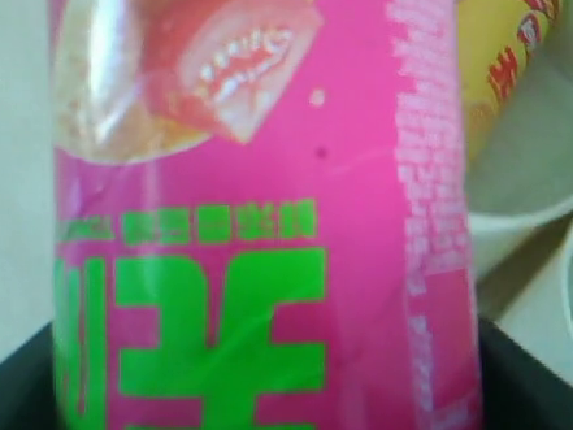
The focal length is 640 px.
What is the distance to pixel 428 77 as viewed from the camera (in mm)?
83

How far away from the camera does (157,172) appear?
0.237 ft

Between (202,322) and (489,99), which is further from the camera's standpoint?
(489,99)

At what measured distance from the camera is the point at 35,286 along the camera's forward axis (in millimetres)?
365

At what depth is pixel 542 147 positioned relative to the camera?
1.316ft

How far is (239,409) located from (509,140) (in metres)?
0.368

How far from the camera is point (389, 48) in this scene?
0.078m

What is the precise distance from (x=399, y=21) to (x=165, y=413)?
54 mm

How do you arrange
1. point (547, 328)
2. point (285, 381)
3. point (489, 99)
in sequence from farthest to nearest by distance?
1. point (489, 99)
2. point (547, 328)
3. point (285, 381)

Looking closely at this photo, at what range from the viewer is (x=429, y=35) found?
0.084 m

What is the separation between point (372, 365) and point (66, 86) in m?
0.050

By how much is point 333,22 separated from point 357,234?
0.025 meters

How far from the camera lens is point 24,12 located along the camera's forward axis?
1.480 feet

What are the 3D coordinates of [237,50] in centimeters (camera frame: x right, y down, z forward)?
(-0.6, -1.9, 7.3)

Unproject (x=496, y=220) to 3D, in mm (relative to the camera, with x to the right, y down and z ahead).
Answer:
(76, 2, 232)

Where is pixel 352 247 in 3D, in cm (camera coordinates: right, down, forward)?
(0.7, 0.4, 7.3)

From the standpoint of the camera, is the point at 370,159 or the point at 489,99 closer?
the point at 370,159

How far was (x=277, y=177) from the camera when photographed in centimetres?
7.1

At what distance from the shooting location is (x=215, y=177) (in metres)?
0.071

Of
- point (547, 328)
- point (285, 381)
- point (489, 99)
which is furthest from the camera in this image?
point (489, 99)

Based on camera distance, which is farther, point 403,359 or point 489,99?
point 489,99

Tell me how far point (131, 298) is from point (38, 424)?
0.076ft

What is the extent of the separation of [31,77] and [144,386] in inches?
15.92
